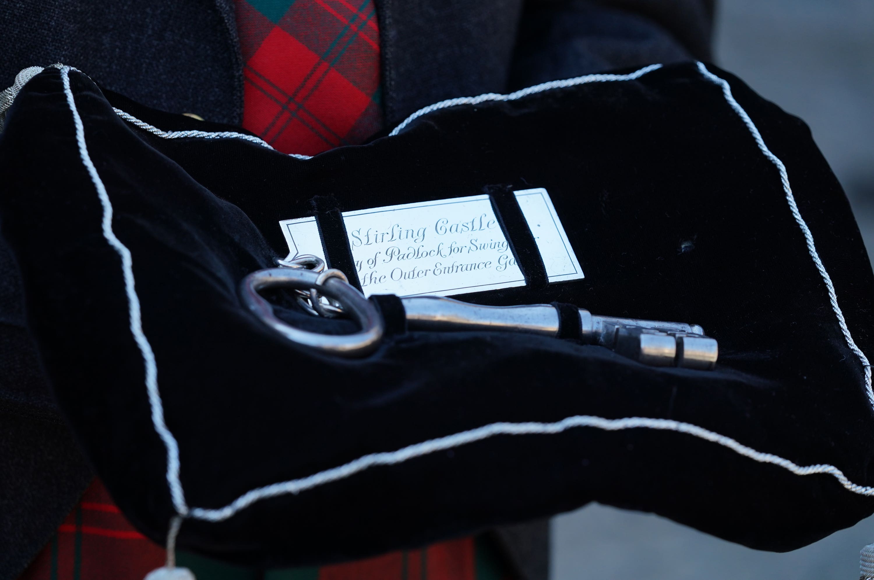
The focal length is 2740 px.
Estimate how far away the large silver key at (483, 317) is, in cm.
127.2
